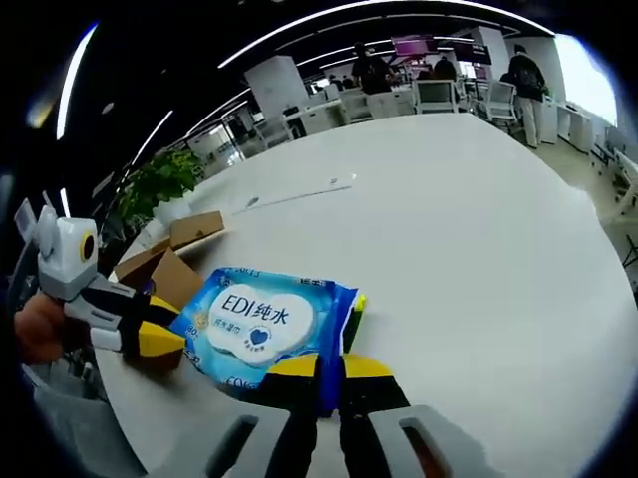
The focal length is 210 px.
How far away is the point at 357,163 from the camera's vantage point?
43.7 centimetres

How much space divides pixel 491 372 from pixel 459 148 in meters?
0.444

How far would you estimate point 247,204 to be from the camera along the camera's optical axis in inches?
19.12

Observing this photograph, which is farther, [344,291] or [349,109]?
[349,109]

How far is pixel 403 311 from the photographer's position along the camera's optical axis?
0.175 m

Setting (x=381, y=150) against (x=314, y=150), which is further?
(x=314, y=150)

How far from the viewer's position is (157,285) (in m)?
0.215

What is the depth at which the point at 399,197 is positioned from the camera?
0.294 metres

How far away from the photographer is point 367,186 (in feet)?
1.138

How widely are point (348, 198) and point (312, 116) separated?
115.15 inches

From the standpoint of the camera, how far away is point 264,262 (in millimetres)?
293

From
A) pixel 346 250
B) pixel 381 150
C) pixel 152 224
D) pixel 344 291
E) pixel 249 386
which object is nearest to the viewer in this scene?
pixel 249 386

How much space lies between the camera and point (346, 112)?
8.049 feet

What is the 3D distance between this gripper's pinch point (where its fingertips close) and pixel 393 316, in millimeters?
65

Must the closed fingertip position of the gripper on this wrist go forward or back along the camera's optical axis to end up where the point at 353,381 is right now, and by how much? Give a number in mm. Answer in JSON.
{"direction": "back", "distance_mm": 50}

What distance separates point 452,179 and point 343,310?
28.3 cm

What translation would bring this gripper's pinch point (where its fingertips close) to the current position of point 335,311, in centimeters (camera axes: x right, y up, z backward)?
(-0.6, 1.4, -2.6)

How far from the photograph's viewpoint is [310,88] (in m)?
4.290

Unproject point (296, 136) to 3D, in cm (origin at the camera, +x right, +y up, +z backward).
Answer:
(-50.6, 186.9, -292.2)

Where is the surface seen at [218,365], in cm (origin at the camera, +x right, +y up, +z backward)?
(-9.0, -9.1, -13.9)

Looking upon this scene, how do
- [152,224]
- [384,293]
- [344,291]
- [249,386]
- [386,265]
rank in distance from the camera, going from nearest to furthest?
1. [249,386]
2. [344,291]
3. [384,293]
4. [386,265]
5. [152,224]

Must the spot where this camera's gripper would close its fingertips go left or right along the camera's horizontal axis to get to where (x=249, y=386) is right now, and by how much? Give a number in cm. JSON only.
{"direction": "left", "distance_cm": 6.8}

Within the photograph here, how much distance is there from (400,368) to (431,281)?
0.088m

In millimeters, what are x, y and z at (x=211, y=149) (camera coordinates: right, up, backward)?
(-3196, 2891, -4596)

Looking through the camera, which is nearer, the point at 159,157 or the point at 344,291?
the point at 344,291

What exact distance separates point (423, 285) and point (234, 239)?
1.112ft

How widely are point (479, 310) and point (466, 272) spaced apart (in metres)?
0.043
